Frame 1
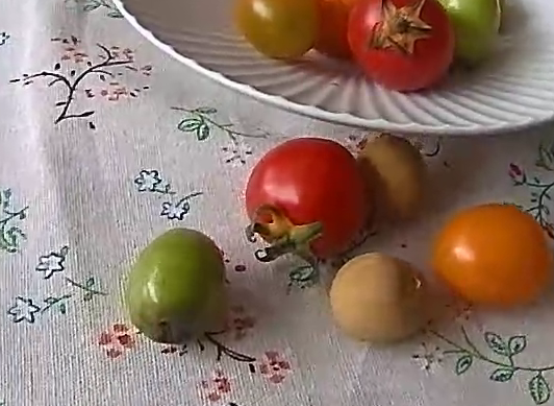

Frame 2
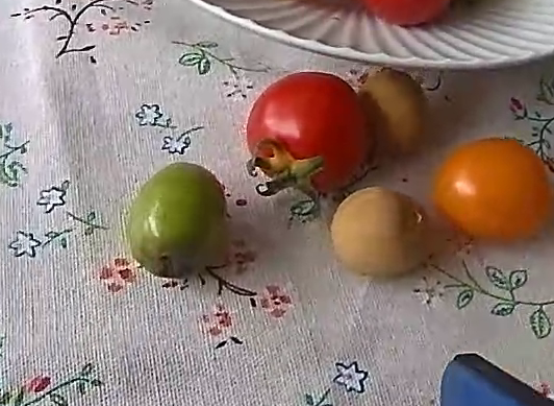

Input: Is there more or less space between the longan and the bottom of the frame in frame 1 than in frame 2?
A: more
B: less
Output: B
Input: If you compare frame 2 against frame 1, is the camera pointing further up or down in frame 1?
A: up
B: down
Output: A
